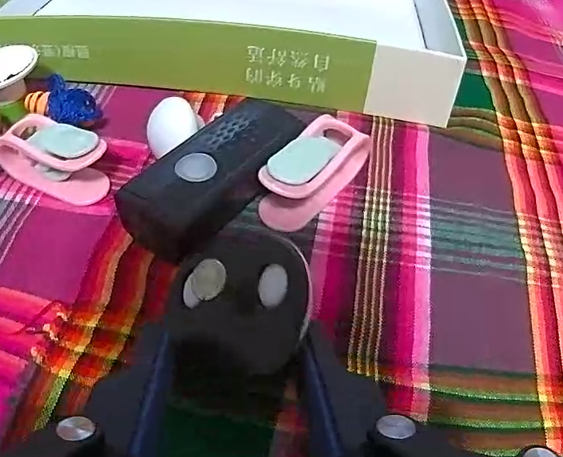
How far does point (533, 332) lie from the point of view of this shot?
Approximately 140 millimeters

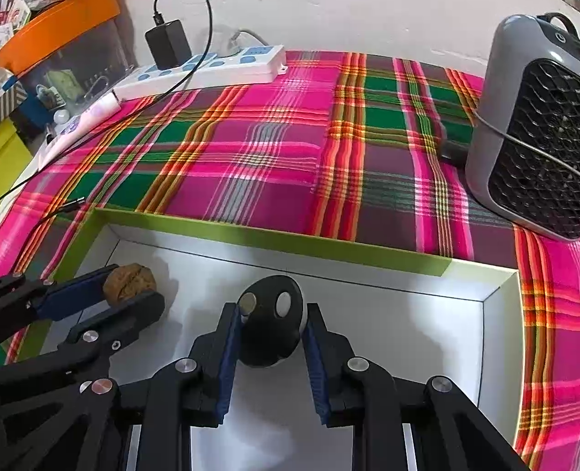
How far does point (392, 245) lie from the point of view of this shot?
Approximately 153 millimeters

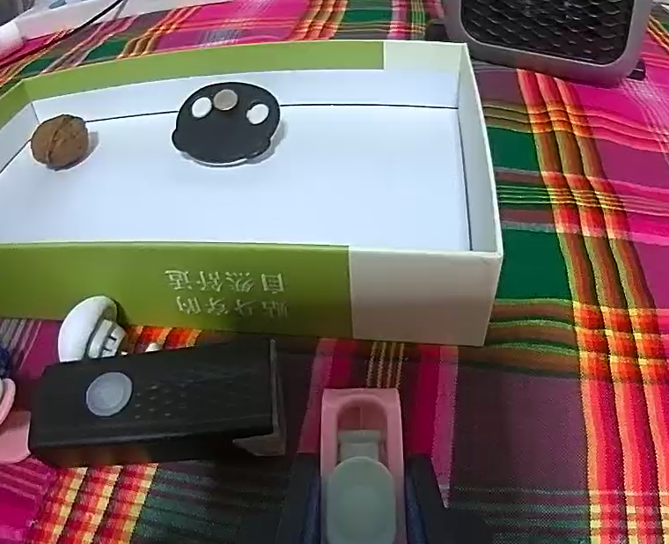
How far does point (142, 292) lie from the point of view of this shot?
Approximately 150 millimeters

